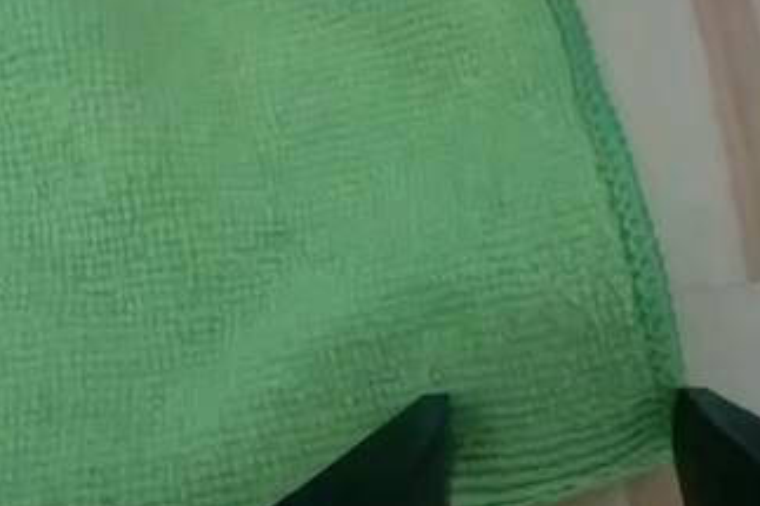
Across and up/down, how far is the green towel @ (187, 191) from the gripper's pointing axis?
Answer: To line the gripper up with the green towel @ (187, 191) in its own frame, it should move 6.0 cm left and 2.8 cm up.
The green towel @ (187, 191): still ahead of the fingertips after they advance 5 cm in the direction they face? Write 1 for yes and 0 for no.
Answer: 0
